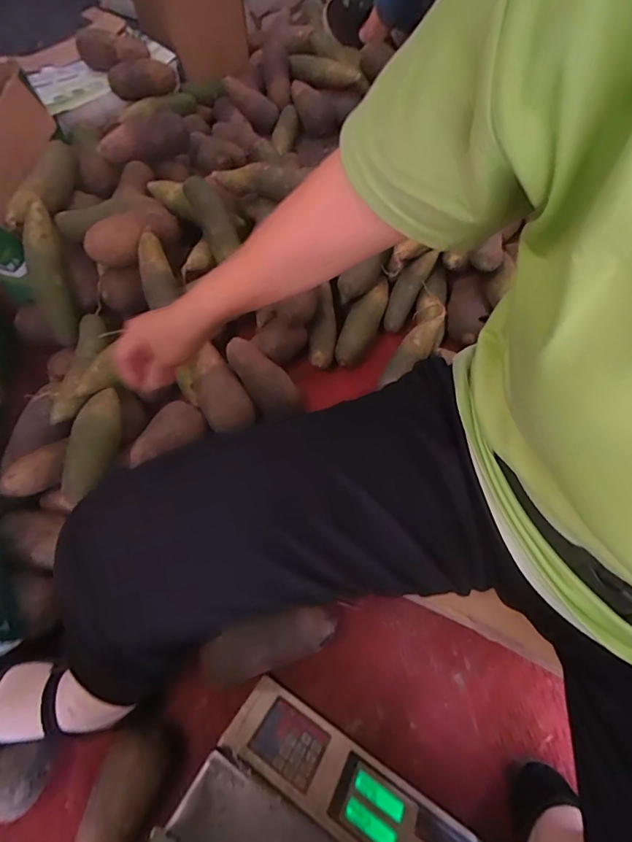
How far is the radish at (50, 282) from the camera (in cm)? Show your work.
Opposite edges: (33, 201), (66, 346)
Real size: about 24.2 cm
Size in the image = sqrt((66 - 33)^2 + (346 - 201)^2) = 149 px
Focal length: about 440 px
Distance = focal length * real size / size in the image = 440 * 24.2 / 149 = 71.5 cm
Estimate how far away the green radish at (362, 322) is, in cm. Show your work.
Opposite edges: (382, 277), (350, 366)
Real size: about 16.9 cm
Size in the image = sqrt((382 - 350)^2 + (366 - 277)^2) = 95 px
Distance = focal length * real size / size in the image = 440 * 16.9 / 95 = 78.3 cm
